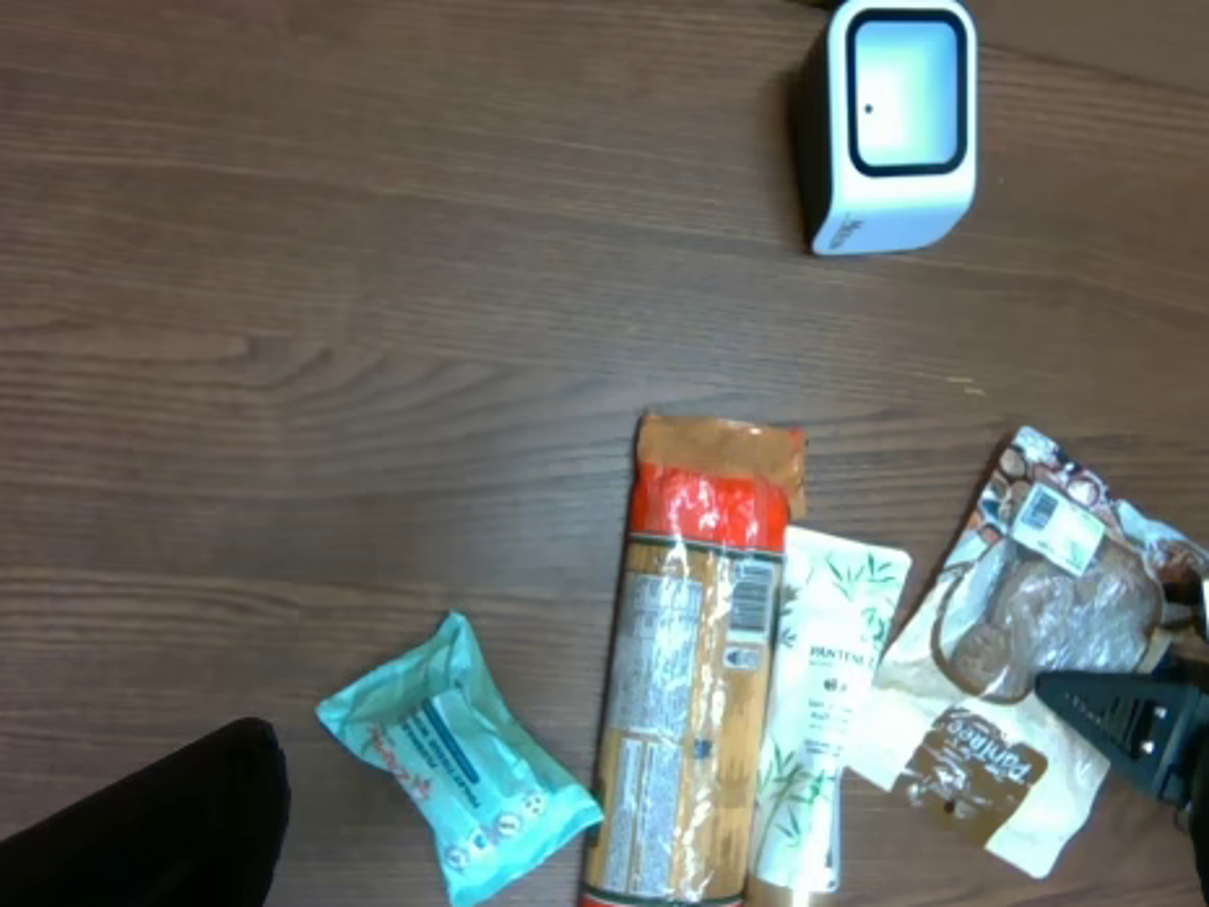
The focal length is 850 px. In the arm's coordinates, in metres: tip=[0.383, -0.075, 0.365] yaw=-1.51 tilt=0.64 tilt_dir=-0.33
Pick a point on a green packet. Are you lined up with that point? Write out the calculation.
Green packet: at (422, 723)
Where the gripper would land if lowered straight down: (527, 619)
Error right in the image ≈ -0.050 m
Error up in the image ≈ -0.048 m
Image right, in the arm's axes = (cos(yaw), sin(yaw)) = (cos(-1.51), sin(-1.51)) = (0.061, -0.998)
Image up, in the arm's axes = (-sin(yaw), cos(yaw)) = (0.998, 0.061)
Move = error right · image right + error up · image up = -0.050 · (0.061, -0.998) + (-0.048) · (0.998, 0.061) = (-0.051, 0.047) m
Target = tip + move = (0.383, -0.075) + (-0.051, 0.047) = (0.332, -0.028) m
Distance to move = √((-0.051)² + 0.047²) = 0.069 m
Lined up (within 0.02 m)? 0.069 ≥ 0.02, so no
